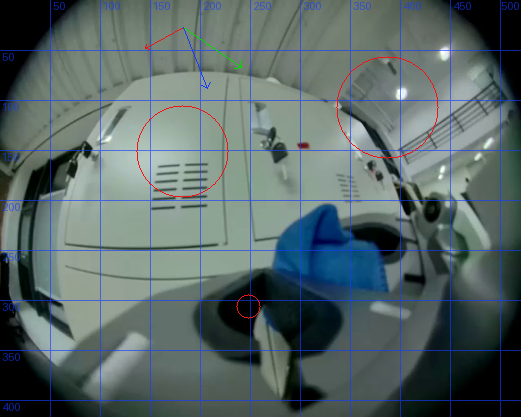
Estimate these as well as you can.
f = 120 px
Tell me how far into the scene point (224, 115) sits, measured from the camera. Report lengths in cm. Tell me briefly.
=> Measured from the camera, point (224, 115) is 18.0 centimetres away.
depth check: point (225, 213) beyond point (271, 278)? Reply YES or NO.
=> YES.
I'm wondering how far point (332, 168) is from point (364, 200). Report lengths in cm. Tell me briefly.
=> The distance from point (364, 200) to point (332, 168) is 10.8 centimetres.
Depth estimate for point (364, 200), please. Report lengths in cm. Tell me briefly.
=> The camera sees point (364, 200) at a depth of 22.8 centimetres.
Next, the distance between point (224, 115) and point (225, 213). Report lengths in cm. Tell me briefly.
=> The Euclidean distance from point (224, 115) to point (225, 213) measures 17.6 centimetres.
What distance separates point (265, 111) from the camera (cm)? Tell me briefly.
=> From the viewpoint of this photo, point (265, 111) is 21.5 centimetres away.
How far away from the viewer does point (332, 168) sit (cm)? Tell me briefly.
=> The estimated depth of point (332, 168) from the camera is 21.9 centimetres.
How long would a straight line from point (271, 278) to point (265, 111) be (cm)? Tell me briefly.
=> In the real scene, point (271, 278) and point (265, 111) are separated by 28.6 centimetres, point to point.
